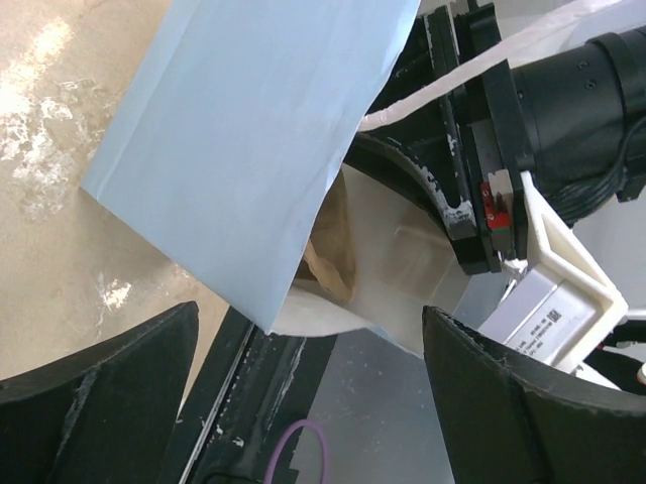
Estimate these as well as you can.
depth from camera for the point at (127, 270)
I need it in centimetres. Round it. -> 34 centimetres.
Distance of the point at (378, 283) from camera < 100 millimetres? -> No.
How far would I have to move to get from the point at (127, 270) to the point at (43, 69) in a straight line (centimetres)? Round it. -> 17 centimetres.
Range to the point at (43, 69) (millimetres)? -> 301 millimetres.
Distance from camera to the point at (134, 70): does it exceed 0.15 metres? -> Yes.
